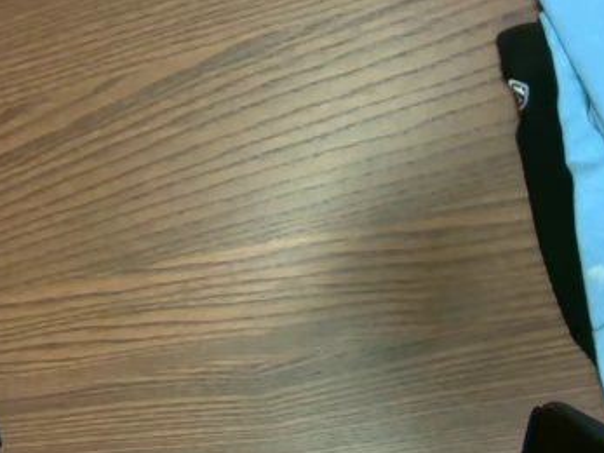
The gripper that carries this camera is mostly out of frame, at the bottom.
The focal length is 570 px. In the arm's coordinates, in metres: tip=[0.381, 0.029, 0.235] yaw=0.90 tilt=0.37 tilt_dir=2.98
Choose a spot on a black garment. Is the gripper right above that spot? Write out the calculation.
Black garment: at (521, 42)
Where the gripper would land: (338, 242)
Gap right in the image ≈ 0.092 m
Gap up in the image ≈ 0.109 m
Image right, in the arm's axes = (cos(yaw), sin(yaw)) = (cos(0.90), sin(0.90)) = (0.622, 0.783)
Image up, in the arm's axes = (-sin(yaw), cos(yaw)) = (-0.783, 0.622)
Move = gap right * image right + gap up * image up = 0.092 * (0.622, 0.783) + 0.109 * (-0.783, 0.622) = (-0.028, 0.140) m
New position = tip + move = (0.381, 0.029) + (-0.028, 0.140) = (0.353, 0.169) m
Distance to move = sqrt((-0.028)^2 + 0.140^2) = 0.143 m
Lined up (within 0.02 m)? 0.143 >= 0.02, so no
